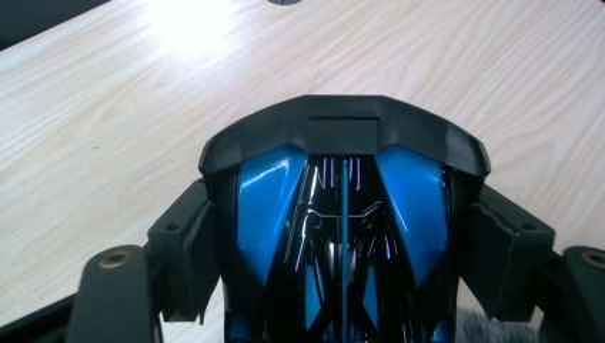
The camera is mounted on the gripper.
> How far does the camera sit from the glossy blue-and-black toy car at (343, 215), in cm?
7 centimetres.
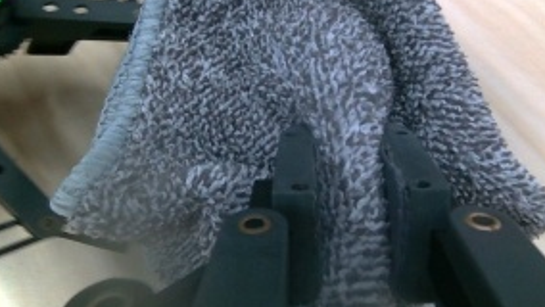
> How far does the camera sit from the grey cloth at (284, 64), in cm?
10 centimetres.
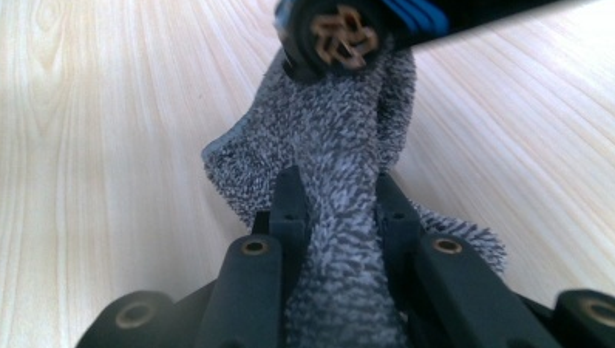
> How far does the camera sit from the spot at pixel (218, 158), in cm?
14 centimetres.
